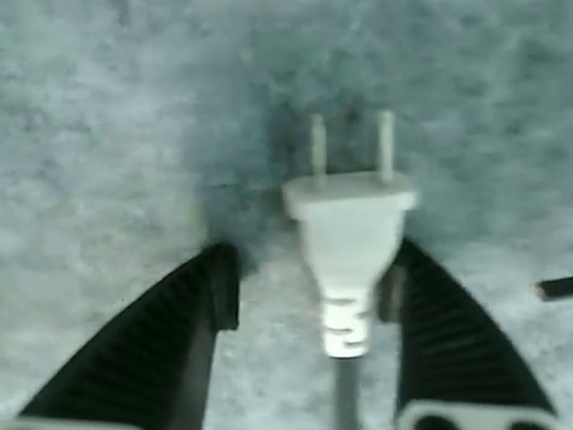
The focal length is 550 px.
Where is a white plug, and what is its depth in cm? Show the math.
Position in the image: (347, 213)
Opposite edges: (303, 245), (403, 217)
Size in pixels = sqrt((403 - 303)^2 + (245 - 217)^2) = 104 px
Physical size: about 2.1 cm
Depth = focal length * physical size / size in pixels = 550 * 2.1 / 104 = 11.1 cm
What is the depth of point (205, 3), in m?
0.093
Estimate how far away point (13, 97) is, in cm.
9.7
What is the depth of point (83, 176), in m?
0.104
